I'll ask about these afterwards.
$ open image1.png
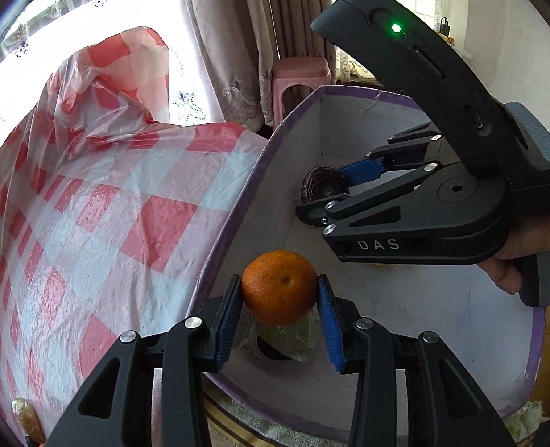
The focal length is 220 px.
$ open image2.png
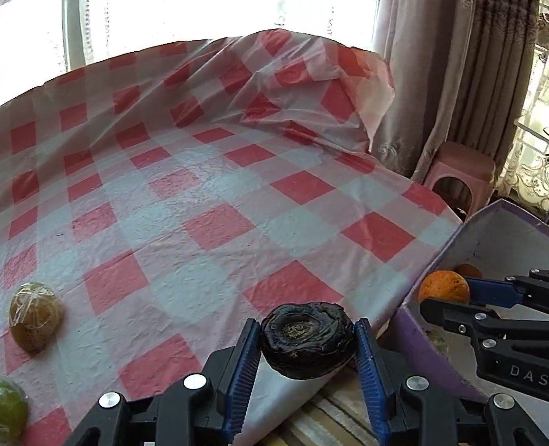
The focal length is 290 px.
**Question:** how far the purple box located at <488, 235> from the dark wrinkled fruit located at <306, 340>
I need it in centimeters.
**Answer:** 41.3 cm.

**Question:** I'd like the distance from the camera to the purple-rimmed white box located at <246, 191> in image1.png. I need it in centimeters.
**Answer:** 15.5 cm.

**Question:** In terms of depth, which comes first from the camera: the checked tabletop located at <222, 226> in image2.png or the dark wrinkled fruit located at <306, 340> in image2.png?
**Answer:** The dark wrinkled fruit.

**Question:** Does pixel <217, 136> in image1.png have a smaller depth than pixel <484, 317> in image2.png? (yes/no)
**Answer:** No.

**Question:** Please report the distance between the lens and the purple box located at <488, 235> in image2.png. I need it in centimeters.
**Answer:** 36.6 cm.

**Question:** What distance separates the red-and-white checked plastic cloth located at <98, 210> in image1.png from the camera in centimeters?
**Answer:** 17.8 cm.

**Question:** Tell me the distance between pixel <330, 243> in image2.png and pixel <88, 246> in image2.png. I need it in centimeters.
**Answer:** 24.8 cm.

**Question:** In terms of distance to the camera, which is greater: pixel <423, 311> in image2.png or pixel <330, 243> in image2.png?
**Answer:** Pixel <330, 243> in image2.png.

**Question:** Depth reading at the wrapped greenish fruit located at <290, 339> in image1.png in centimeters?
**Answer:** 15.5 cm.

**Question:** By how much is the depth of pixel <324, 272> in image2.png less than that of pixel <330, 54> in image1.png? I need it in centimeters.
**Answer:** 83.2 cm.

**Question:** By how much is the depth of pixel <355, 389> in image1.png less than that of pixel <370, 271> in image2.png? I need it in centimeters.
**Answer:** 8.0 cm.

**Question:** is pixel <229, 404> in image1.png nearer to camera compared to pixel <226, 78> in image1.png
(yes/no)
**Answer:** Yes.

